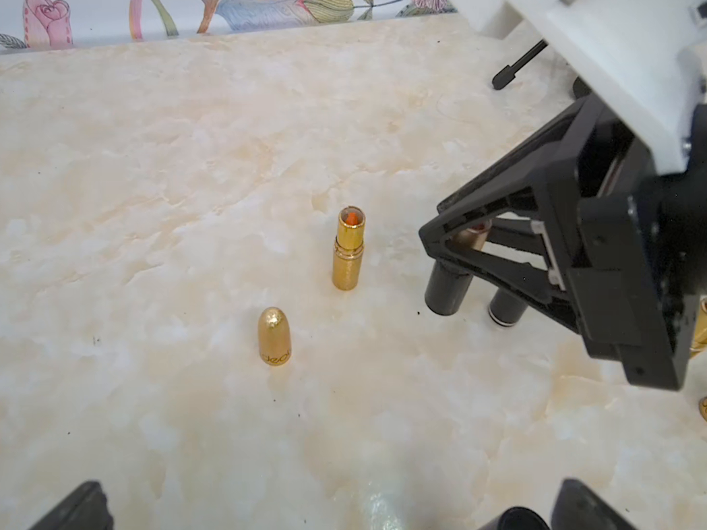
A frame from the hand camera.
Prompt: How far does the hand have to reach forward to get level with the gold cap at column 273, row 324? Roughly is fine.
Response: 6 in

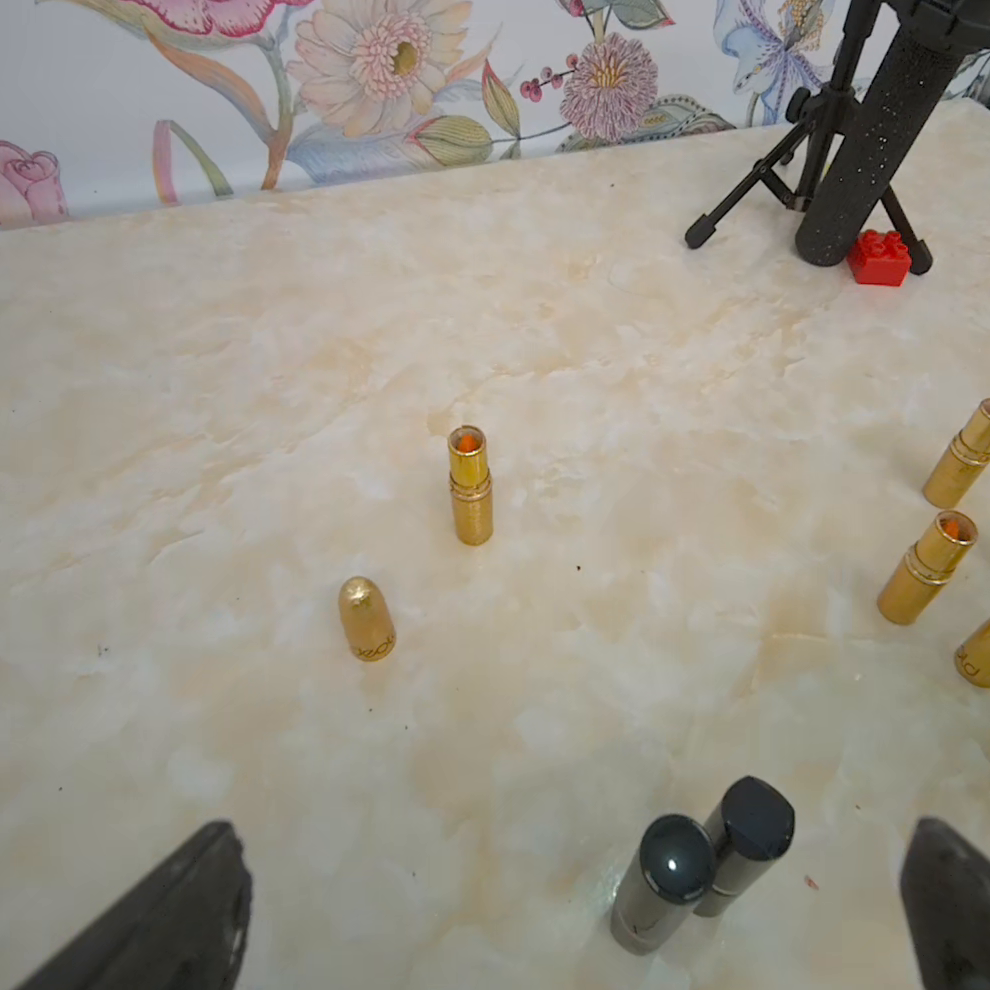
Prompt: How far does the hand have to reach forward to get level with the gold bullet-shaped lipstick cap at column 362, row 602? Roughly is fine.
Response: 6 in

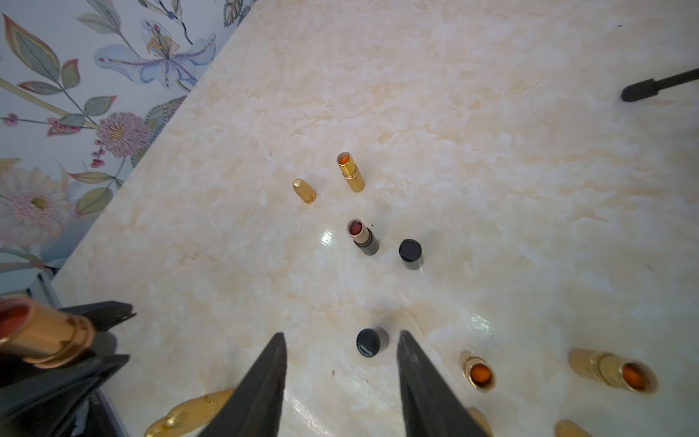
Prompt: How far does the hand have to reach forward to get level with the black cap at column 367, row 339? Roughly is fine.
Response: 3 in

